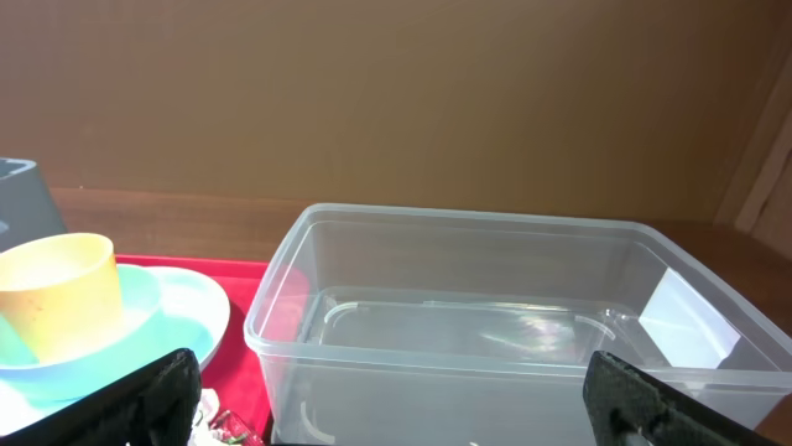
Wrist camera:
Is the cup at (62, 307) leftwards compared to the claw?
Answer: Yes.
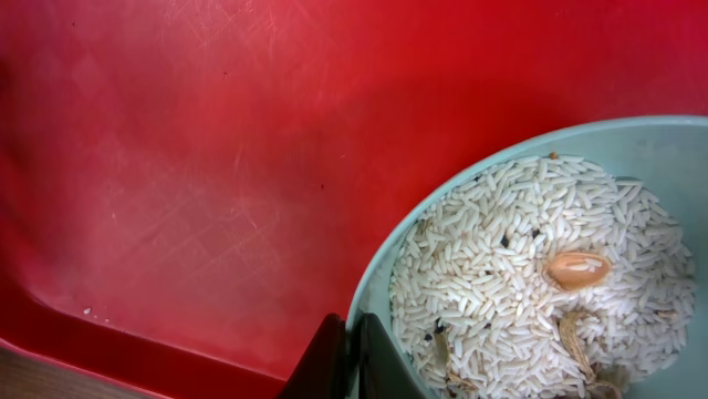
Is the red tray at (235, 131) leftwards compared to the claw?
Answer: Yes.
